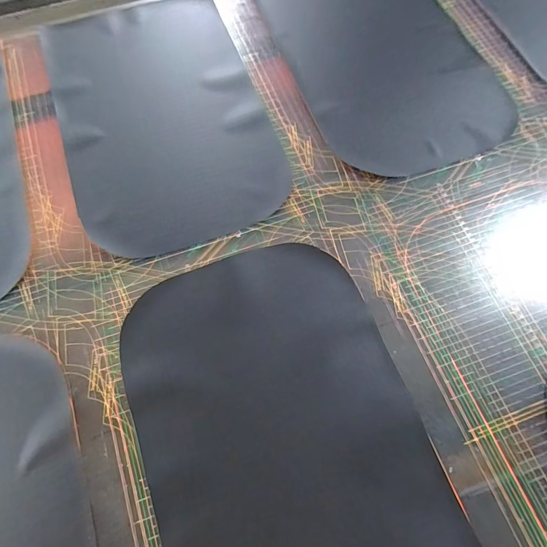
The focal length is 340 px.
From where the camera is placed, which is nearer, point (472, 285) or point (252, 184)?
point (472, 285)

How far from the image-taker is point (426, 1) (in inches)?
27.49

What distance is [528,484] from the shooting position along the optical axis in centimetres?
38.6

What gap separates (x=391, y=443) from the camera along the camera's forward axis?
0.412 meters

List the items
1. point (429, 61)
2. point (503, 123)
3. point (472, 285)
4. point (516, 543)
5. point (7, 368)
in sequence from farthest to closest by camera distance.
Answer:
point (429, 61)
point (503, 123)
point (472, 285)
point (7, 368)
point (516, 543)

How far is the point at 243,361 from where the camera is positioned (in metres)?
0.462

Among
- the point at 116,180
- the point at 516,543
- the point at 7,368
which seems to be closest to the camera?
the point at 516,543

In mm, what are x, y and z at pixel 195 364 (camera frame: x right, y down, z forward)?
(-107, 125, 443)

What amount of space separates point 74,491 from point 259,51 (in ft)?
2.364

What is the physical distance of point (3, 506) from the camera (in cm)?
34.8

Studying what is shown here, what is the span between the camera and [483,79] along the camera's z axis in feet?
2.029

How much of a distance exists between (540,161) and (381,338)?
0.390 metres

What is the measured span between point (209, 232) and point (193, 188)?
8.2 centimetres

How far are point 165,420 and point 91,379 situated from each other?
4.19 inches

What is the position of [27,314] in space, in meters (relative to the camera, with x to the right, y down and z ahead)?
(-0.330, 0.057, 0.428)

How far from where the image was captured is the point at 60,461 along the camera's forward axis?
0.368 meters

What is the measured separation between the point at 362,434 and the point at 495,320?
0.230 m

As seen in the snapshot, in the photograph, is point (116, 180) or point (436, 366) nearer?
point (436, 366)

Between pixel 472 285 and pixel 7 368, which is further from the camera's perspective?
pixel 472 285

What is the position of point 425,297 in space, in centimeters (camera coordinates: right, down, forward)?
(20.3, 3.6, 46.8)

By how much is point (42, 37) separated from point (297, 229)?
0.564 m

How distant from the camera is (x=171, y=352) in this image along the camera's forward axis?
43.4 cm

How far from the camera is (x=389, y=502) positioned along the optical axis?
39.1 cm
